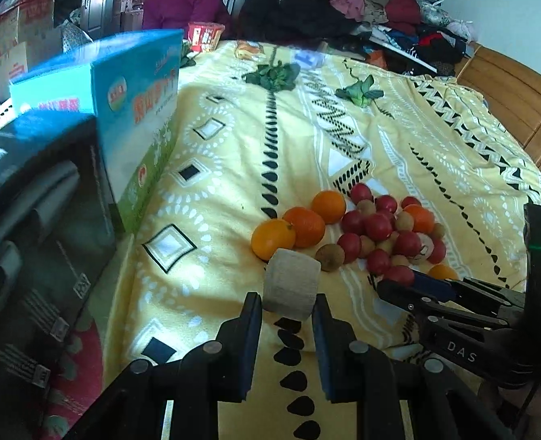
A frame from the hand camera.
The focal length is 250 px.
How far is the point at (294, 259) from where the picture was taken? Approximately 0.118m
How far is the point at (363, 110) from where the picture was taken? Approximately 0.530m
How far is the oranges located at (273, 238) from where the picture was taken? Approximately 0.193m
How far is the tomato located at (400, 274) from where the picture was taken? Approximately 0.192m
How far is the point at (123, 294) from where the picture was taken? Approximately 0.141m
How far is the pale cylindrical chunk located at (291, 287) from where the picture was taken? Approximately 0.110m
